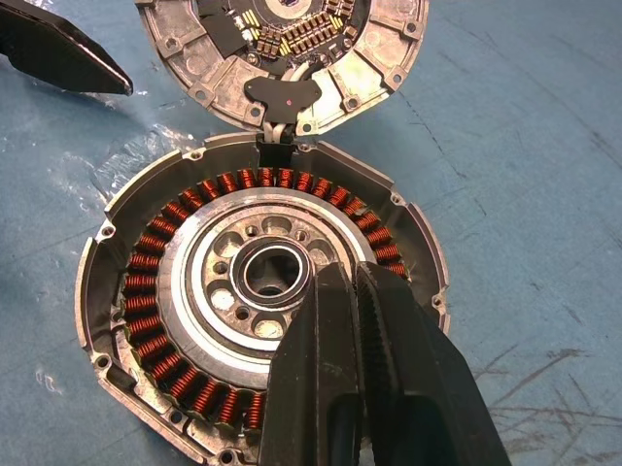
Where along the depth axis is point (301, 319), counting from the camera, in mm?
76mm or so.
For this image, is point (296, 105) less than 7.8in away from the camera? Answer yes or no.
Yes.
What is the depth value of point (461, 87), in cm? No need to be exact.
20cm, roughly.
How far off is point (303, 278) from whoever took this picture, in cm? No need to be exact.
About 11cm from the camera.
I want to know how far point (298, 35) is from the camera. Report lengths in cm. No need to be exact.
The depth is 13cm.
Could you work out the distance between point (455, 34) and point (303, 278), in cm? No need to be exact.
I get 20cm.
